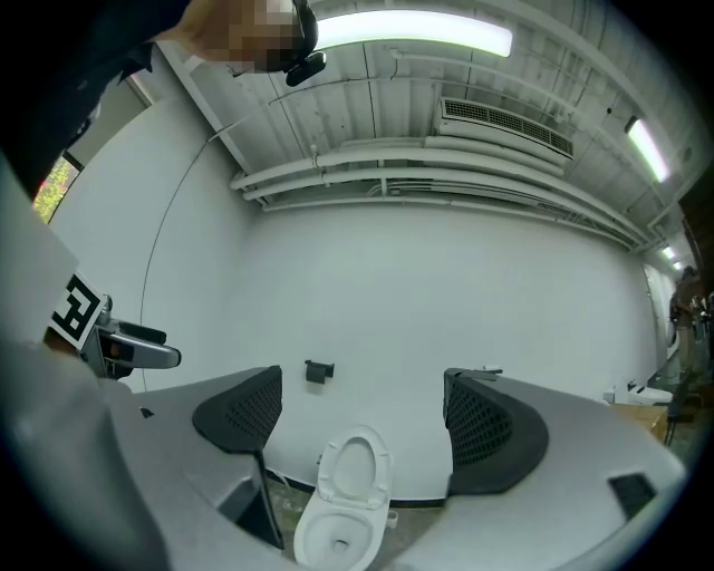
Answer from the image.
<question>am i right that the surface at (285, 432) is further from camera than the surface at (483, 264)</question>
<answer>No.</answer>
<question>Estimate, in the real 3D scene, the distance from the surface at (483, 264) to the surface at (388, 137). Report lengths in centimetres. Leave out the unit.</question>
<answer>132.5</answer>
<question>If I'm looking through this camera, how far away is the surface at (216, 254)? Report lengths in centimetres. Leave out the unit.</question>
<answer>126.0</answer>
<question>i need the depth for the surface at (388, 137)
Report lengths in centimetres. Leave out the unit.</question>
<answer>112.9</answer>
<question>Distance between the surface at (395, 250) and the surface at (216, 254) please
Report lengths in centimetres. Leave out the unit.</question>
<answer>160.7</answer>
<question>Camera-to-surface at (383, 168) range? Report lengths in centimetres. Leave out the unit.</question>
<answer>114.9</answer>
<question>Distance of the surface at (228, 178) from the lens? Report lengths in centimetres. Leave out the unit.</question>
<answer>120.9</answer>
